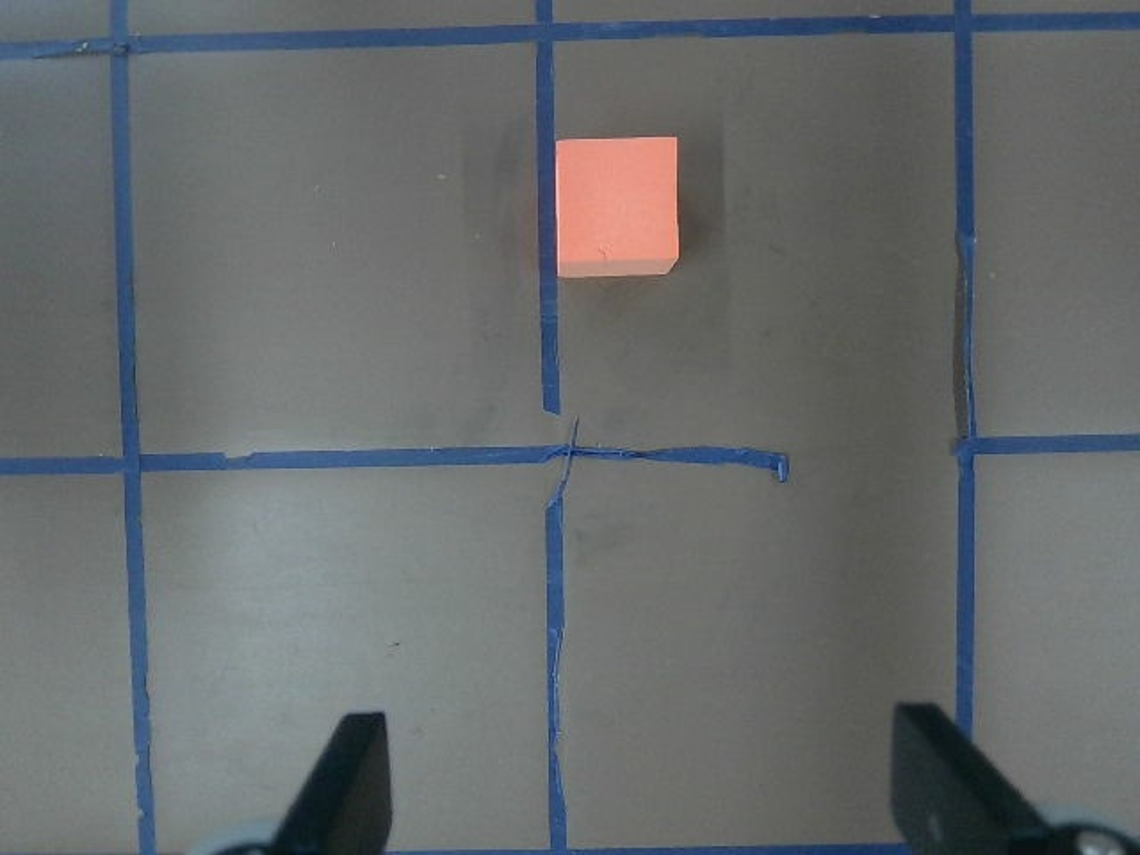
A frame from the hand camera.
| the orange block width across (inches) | 2.4 |
